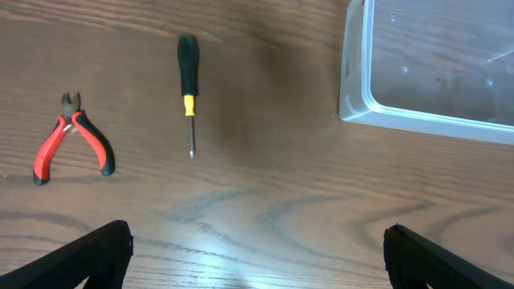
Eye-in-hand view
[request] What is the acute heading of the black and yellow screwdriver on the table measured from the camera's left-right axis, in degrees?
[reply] 89°
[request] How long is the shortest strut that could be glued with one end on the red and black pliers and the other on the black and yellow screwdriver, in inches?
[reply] 3.4 inches
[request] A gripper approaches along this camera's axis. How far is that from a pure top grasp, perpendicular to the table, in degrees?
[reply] 8°
